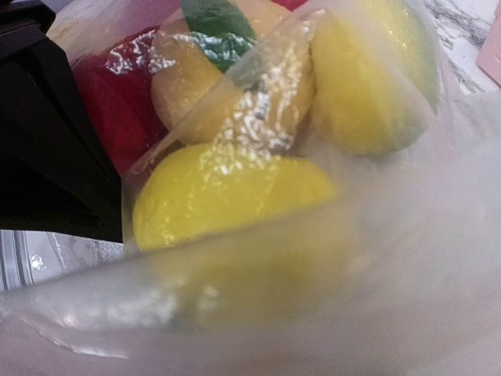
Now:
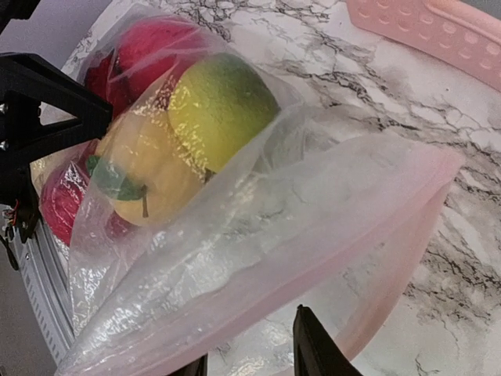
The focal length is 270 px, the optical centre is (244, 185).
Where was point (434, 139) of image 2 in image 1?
out of view
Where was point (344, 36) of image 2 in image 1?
[466, 70]
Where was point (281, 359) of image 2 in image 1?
out of view
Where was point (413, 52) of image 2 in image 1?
out of view
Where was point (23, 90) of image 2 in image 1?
moved
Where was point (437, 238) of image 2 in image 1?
out of view
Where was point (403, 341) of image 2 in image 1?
out of view
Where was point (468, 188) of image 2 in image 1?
out of view
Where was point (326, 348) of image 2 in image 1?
on the gripper
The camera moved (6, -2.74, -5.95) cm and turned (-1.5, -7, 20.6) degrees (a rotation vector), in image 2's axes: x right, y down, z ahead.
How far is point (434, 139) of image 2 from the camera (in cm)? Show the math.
Match in image 1: out of view, so can't triangulate
Depth by eye ≈ 13.5 cm
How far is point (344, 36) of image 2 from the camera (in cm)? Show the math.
Match in image 1: (466, 70)
Lens distortion: too large to triangulate
Depth by eye ≈ 17.5 cm
